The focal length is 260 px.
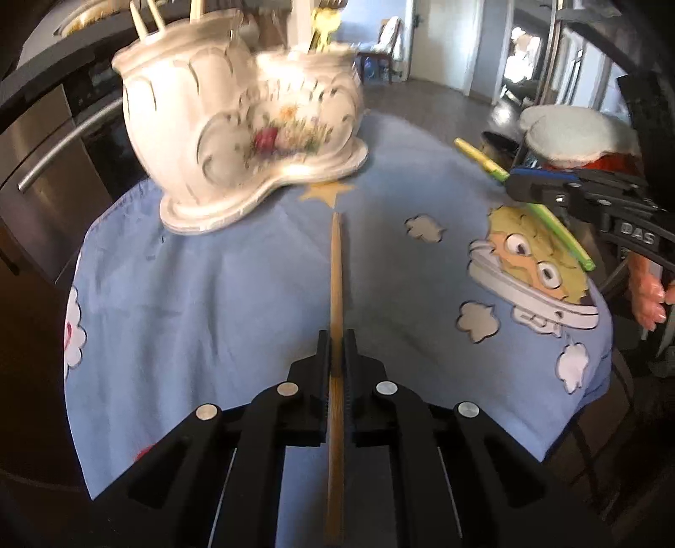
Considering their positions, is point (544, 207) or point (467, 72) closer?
point (544, 207)

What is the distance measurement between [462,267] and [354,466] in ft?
0.461

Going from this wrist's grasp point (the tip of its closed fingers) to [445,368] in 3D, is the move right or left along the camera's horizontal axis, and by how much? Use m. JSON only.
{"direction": "right", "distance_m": 0.060}

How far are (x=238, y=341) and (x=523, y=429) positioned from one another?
6.75 inches

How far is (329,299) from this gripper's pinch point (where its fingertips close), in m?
0.029

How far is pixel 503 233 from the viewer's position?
0.608 ft

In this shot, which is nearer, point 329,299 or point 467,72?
point 329,299

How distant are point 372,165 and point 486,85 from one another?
11.937 ft

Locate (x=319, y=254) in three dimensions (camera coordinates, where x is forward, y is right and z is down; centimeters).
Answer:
(16.9, -0.9, -1.5)

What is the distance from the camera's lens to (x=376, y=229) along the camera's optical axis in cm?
18.4

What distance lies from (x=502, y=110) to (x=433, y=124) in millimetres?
1878

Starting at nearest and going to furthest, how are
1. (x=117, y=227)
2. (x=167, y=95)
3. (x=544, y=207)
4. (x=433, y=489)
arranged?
(x=433, y=489) → (x=167, y=95) → (x=544, y=207) → (x=117, y=227)

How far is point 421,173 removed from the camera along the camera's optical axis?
229mm

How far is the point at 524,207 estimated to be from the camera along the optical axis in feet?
0.679

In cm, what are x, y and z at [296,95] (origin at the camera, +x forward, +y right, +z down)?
(13.3, -2.4, -11.4)

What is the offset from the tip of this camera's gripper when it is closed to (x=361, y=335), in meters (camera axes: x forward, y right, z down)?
(0.006, 0.015, -0.003)

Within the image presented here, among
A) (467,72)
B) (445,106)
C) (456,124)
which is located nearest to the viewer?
(456,124)

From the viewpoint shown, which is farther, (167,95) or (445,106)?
(445,106)

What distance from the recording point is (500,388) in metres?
0.115

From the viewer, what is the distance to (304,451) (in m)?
0.101

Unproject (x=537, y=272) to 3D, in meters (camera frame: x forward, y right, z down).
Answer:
(0.162, 0.163, -0.003)

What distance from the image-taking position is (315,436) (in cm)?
6.5

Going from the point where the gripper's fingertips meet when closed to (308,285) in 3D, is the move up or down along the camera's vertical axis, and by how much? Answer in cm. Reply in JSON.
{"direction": "up", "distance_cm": 3.0}

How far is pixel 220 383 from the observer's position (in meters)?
0.119

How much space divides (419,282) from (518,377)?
89 millimetres

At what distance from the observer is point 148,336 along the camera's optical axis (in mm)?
127

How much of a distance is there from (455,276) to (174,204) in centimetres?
21.0
